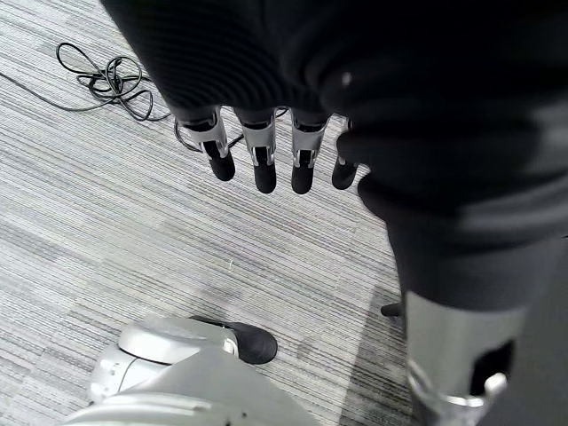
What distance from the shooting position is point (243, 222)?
567 millimetres

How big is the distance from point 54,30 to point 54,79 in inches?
5.97

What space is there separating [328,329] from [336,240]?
7.21 inches

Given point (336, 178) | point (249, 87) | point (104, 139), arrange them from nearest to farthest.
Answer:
point (249, 87) → point (336, 178) → point (104, 139)

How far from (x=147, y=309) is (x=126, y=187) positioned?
246mm

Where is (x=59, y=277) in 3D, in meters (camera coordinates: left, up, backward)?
(0.409, -0.079, -0.480)

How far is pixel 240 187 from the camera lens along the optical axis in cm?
59.1

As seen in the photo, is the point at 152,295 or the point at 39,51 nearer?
the point at 152,295

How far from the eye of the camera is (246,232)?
1.843 ft

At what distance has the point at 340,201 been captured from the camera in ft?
2.06

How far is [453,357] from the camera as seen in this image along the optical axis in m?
0.07

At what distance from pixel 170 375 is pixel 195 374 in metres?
0.02

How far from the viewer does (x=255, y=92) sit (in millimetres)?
75

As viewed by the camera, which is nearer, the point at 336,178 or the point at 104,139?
the point at 336,178

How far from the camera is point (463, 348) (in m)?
0.06

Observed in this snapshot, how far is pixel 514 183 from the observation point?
0.04 meters

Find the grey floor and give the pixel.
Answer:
(116, 240)

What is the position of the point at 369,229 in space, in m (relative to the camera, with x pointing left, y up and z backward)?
(-0.179, 0.006, -0.618)
